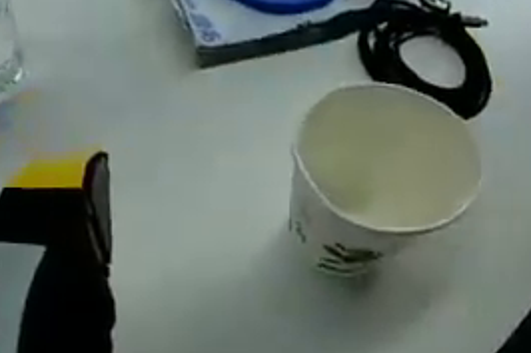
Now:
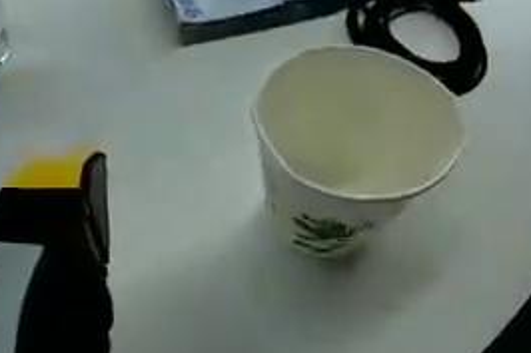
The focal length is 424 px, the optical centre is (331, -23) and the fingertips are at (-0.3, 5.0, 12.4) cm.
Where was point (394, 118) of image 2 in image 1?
[417, 156]
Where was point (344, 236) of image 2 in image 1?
[368, 260]
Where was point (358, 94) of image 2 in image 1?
[384, 132]
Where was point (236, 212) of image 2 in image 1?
[257, 233]
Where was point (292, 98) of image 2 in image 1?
[326, 137]
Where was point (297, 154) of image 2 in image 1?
[331, 188]
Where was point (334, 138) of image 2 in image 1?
[362, 173]
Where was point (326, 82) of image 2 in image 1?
[355, 121]
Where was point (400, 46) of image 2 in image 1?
[410, 72]
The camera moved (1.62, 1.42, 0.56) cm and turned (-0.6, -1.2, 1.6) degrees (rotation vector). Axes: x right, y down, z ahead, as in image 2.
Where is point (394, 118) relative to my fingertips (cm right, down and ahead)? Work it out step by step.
Same point in image 1: (417, 156)
Lens distortion: too large to triangulate
Estimated depth ≈ 17.0 cm
Right of the camera ≈ 2.6 cm
Down from the camera ≈ 5.9 cm
From the fingertips = (right, down, depth) - fingertips = (2.6, 5.9, 17.0) - (-0.3, 5.0, 12.4) = (2.9, 0.9, 4.6) cm
Would the fingertips close on that exact spot? no
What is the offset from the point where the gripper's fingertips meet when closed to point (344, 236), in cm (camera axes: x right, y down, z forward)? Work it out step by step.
Same point in image 1: (368, 260)
Lens distortion: too large to triangulate
Estimated depth ≈ 13.9 cm
Right of the camera ≈ 0.5 cm
Down from the camera ≈ 9.8 cm
From the fingertips = (right, down, depth) - fingertips = (0.5, 9.8, 13.9) - (-0.3, 5.0, 12.4) = (0.8, 4.8, 1.5) cm
Would the fingertips close on that exact spot? no
